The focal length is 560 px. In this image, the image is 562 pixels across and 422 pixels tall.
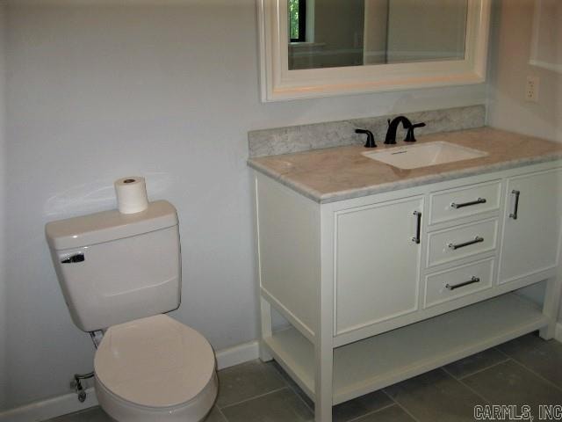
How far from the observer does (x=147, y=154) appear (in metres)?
1.92

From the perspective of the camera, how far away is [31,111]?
1.71 m

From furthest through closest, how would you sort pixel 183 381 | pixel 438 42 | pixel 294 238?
pixel 438 42, pixel 294 238, pixel 183 381

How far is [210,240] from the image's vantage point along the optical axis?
83.3 inches

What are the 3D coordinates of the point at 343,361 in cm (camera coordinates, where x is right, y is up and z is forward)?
(24, -57, 211)

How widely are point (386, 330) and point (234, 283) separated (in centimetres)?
64

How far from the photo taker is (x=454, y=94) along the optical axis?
2471 mm

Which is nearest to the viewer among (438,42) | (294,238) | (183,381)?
(183,381)

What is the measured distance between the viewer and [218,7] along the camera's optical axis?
1895 mm

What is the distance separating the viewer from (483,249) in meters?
2.06

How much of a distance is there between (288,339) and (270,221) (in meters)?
0.55

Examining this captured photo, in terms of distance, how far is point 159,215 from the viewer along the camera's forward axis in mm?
1813

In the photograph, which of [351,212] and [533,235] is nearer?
[351,212]

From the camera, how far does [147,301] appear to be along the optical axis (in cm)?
186

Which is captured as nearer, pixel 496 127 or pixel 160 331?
pixel 160 331

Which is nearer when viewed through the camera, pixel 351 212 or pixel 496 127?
pixel 351 212

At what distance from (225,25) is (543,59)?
130 centimetres

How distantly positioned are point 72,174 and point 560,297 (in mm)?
2006

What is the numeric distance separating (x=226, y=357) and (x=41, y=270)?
0.82 metres

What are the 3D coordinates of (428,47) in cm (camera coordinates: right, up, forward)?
(64, 71, 241)

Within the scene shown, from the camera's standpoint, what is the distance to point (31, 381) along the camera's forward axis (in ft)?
6.39

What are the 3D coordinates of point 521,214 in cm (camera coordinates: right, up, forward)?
(91, -1, 211)

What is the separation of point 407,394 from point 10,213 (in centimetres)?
154
